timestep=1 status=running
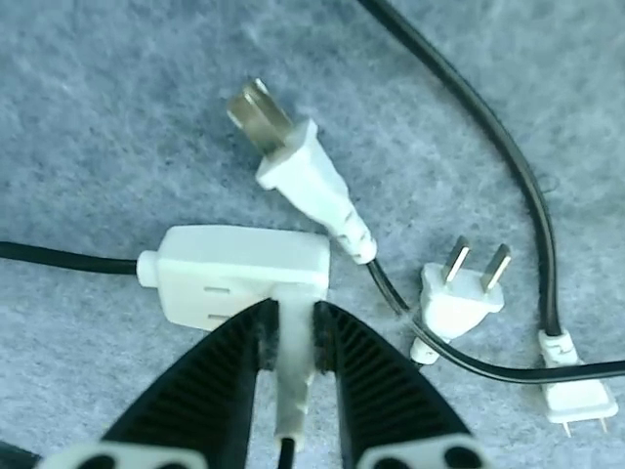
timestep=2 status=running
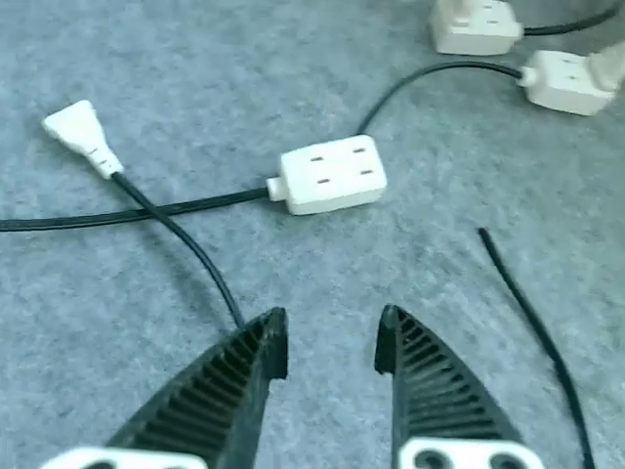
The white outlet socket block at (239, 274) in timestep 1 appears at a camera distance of 12 cm.
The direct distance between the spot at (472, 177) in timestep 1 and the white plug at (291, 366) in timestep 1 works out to 7 cm.
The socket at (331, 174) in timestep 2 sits 21 cm from the camera.
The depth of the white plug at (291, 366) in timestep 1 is 12 cm.
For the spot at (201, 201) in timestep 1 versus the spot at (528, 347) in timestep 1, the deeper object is the spot at (528, 347) in timestep 1.
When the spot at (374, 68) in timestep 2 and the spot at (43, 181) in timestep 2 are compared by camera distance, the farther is the spot at (374, 68) in timestep 2.
